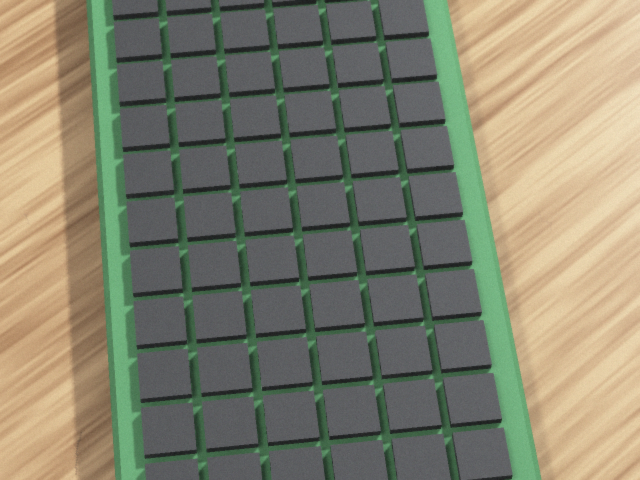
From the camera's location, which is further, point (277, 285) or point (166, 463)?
point (277, 285)

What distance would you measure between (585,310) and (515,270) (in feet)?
0.089

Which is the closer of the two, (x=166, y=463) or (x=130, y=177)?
(x=166, y=463)

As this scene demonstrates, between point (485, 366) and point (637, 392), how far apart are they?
0.175 ft

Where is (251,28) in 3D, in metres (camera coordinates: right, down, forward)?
(-0.024, -0.075, 0.613)

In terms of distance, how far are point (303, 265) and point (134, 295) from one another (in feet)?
0.184

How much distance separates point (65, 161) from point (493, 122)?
0.152 metres

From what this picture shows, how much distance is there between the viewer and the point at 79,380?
1.836 ft

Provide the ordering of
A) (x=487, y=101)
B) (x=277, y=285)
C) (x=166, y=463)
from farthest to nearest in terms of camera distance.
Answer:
(x=487, y=101) > (x=277, y=285) > (x=166, y=463)

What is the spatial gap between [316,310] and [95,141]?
0.102 meters

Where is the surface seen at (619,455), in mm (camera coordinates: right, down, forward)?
(95, 68, 549)

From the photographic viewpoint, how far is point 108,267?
0.565 m

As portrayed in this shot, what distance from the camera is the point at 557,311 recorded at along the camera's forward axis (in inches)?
22.66

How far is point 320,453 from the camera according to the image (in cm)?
52.9

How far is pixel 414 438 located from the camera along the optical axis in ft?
1.747

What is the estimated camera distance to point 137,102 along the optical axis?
0.598 metres

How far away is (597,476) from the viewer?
1.789 feet

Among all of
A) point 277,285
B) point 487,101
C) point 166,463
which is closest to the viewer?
point 166,463

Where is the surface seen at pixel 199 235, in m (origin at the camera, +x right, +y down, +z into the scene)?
(-0.040, -0.001, 0.569)

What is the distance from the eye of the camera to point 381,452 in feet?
1.738

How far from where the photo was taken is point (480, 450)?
0.531m

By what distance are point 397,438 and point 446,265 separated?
0.065 metres

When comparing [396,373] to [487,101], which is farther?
[487,101]
